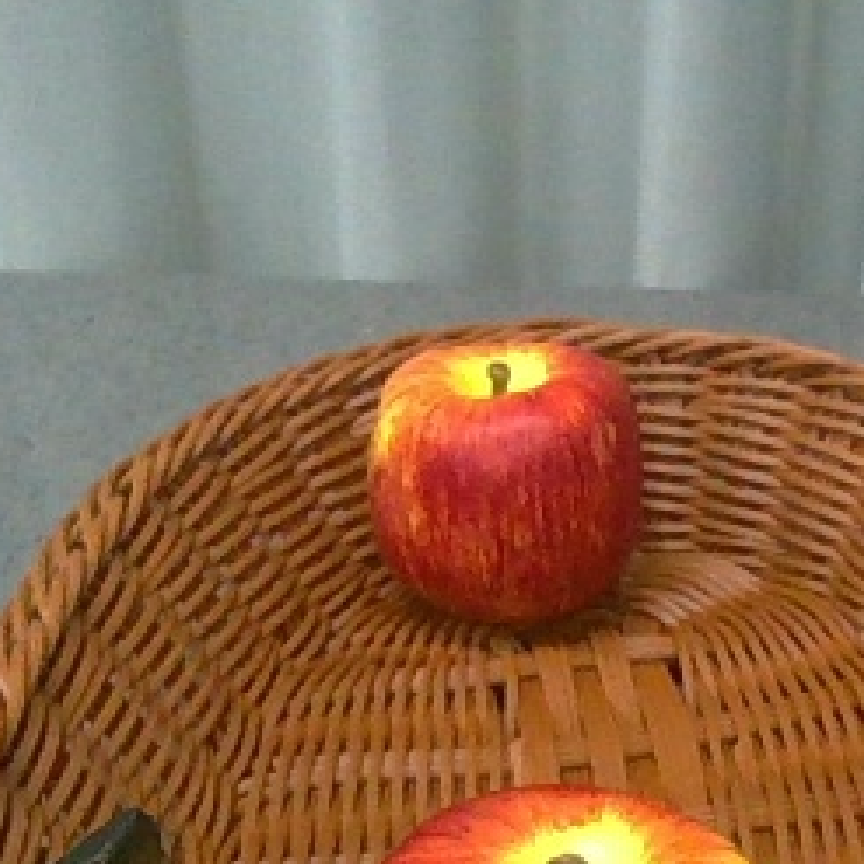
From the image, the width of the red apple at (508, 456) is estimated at seven centimetres.
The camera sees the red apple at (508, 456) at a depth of thirty-two centimetres.
